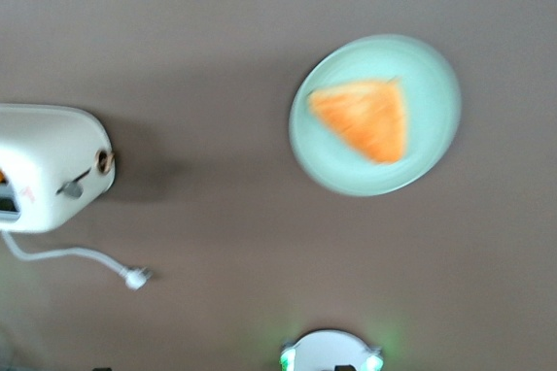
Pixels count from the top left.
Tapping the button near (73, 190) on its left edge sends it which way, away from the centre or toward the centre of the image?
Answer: toward the centre
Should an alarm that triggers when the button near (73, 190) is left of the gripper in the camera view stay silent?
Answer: no
